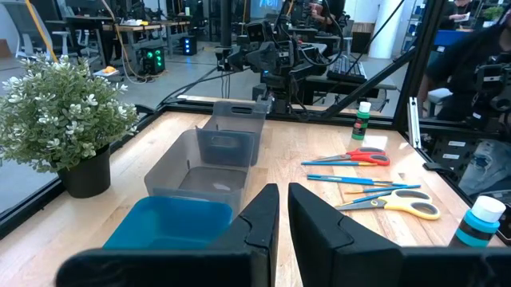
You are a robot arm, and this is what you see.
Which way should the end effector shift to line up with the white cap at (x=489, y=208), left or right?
Right.
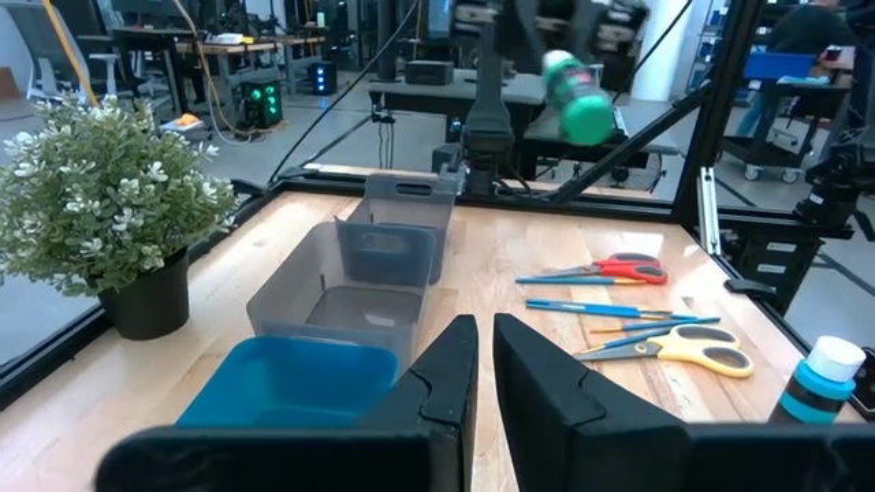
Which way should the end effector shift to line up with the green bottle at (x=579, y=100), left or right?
Right.
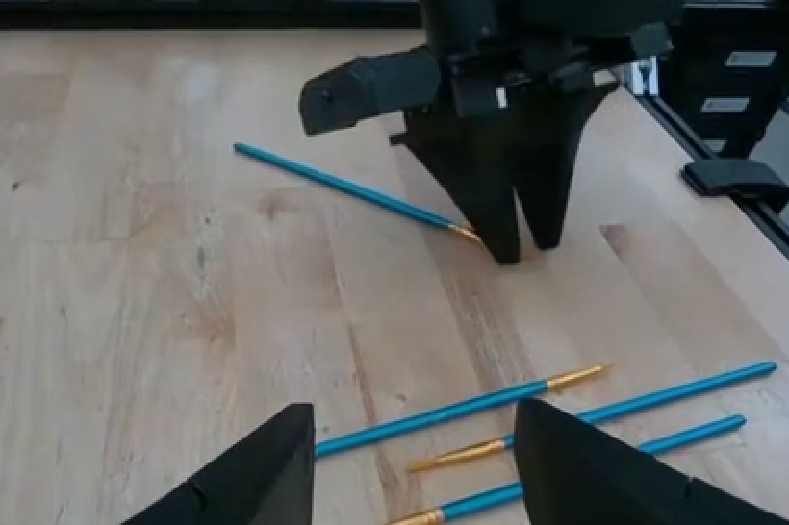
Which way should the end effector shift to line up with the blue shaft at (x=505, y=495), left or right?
Right.
